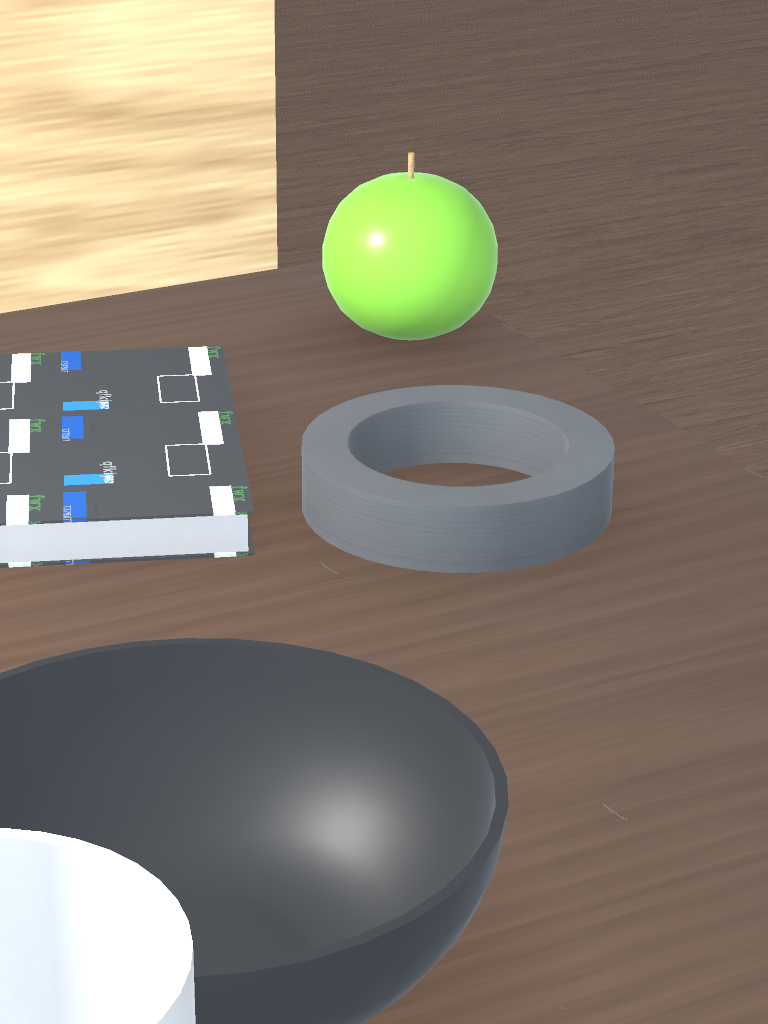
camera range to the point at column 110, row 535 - 31 in
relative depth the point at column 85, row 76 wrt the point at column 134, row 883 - 28 in
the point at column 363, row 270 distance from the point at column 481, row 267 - 2 in
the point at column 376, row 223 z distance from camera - 37 in
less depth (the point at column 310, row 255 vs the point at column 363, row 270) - the point at column 363, row 270
